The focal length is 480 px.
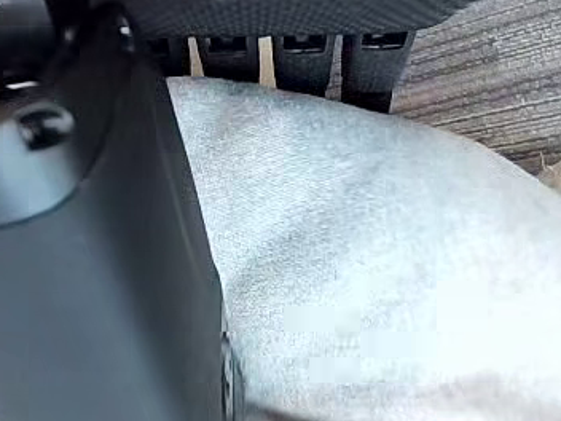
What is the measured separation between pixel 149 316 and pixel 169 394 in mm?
15

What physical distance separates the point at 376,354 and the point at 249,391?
0.03 metres

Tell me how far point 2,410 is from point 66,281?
0.03m

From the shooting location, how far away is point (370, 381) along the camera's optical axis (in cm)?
11.4

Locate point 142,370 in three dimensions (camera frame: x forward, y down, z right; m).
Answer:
(0.066, 0.021, -0.019)

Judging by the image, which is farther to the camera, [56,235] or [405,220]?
[405,220]

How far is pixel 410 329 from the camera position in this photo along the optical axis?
0.11 m

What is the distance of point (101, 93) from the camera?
5.4 centimetres

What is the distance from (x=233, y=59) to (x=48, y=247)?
70mm

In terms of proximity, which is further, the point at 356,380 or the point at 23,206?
the point at 356,380

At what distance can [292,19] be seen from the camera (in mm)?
74

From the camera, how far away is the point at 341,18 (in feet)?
0.24

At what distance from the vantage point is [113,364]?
0.06 meters

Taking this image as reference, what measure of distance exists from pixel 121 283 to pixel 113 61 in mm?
27

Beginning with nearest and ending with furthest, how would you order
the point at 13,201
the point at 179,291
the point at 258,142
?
the point at 13,201 → the point at 179,291 → the point at 258,142

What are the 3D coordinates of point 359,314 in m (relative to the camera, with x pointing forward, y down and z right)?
(0.111, 0.023, 0.017)

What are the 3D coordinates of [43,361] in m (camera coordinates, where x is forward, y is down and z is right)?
(0.060, 0.019, -0.029)

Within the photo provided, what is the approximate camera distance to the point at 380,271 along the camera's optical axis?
0.360 ft

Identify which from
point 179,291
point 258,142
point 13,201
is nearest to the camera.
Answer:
point 13,201

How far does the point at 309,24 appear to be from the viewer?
76 millimetres

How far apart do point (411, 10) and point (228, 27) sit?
1.13 inches

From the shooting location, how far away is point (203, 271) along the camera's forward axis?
3.22 inches

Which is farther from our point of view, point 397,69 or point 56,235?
point 397,69
